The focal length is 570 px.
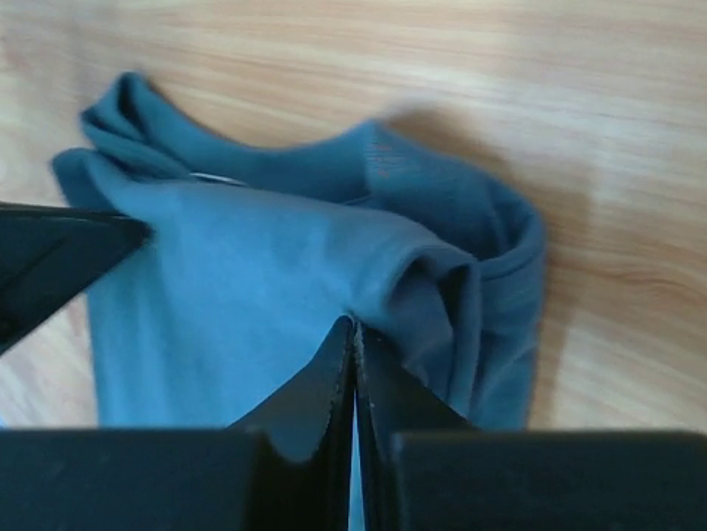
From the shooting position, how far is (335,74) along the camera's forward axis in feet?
0.576

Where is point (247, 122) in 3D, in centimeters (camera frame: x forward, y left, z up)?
(21.2, 3.9, 5.3)

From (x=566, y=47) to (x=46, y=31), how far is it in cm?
29.7

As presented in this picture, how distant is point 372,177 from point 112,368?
212 millimetres

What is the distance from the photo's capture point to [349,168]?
0.177m

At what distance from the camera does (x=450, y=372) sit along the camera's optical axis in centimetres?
14.7

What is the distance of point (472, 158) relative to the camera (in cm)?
15.1

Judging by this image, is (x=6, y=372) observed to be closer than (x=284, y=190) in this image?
No

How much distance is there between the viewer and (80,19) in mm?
280

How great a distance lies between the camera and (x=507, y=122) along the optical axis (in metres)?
0.141

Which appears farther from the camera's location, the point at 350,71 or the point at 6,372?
the point at 6,372

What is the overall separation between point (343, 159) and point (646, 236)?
90 mm

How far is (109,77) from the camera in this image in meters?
0.276

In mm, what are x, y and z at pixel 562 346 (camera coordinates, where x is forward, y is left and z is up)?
(149, -55, -21)

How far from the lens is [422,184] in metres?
0.153

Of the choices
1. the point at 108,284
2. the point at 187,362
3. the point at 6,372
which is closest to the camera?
the point at 187,362

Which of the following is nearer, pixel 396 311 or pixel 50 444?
pixel 50 444

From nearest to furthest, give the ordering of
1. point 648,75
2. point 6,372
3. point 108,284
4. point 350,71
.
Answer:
point 648,75 < point 350,71 < point 108,284 < point 6,372

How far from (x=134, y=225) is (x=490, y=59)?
18.1cm

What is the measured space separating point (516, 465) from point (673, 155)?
0.357 ft

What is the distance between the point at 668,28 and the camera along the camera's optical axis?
11.2 cm

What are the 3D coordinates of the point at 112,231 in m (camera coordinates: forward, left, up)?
(0.257, 0.109, 0.015)

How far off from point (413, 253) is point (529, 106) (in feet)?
0.151
